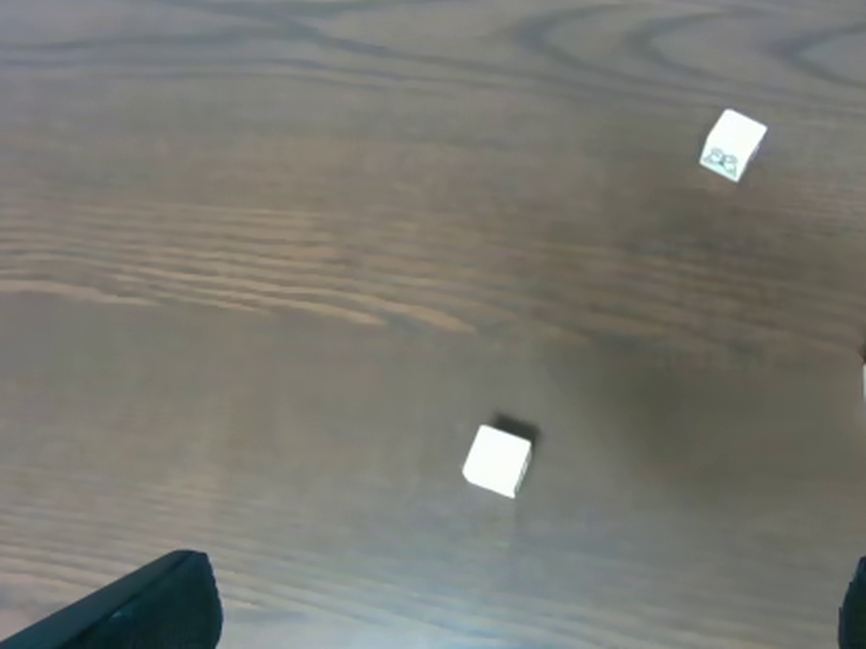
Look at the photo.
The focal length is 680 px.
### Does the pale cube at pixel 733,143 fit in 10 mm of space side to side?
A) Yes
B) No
B

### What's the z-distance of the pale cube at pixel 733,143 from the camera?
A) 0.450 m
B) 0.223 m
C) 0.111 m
A

